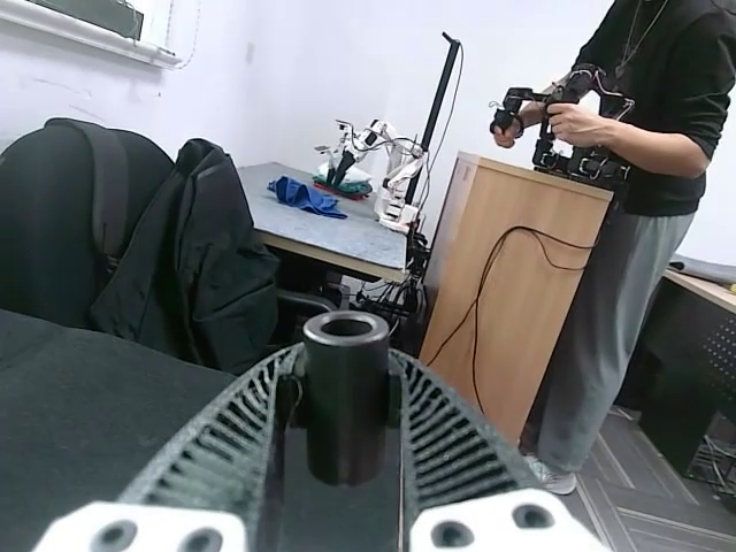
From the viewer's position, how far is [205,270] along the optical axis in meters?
0.746

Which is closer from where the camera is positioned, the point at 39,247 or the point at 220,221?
the point at 39,247

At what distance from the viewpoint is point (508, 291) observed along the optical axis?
1.077m

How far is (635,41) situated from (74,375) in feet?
3.348

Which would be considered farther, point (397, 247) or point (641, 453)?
point (641, 453)

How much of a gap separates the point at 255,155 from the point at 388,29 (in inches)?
24.08

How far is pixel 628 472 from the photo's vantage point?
158.2cm

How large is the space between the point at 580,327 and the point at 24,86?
1142mm

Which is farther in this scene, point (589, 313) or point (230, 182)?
point (589, 313)

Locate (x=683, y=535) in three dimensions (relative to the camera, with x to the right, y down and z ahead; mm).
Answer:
(838, 695, 1351)

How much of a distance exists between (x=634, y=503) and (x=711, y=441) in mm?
439

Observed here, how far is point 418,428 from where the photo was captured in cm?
10.2

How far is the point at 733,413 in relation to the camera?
4.842ft

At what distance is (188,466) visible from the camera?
90 mm

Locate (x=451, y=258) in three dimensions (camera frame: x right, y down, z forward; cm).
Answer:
(18.6, -2.1, 107.9)

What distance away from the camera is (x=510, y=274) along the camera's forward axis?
1.066 meters

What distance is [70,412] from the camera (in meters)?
0.355

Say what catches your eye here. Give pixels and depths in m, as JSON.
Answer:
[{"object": "rigid black sleeve", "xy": [345, 427], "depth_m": 0.120}]
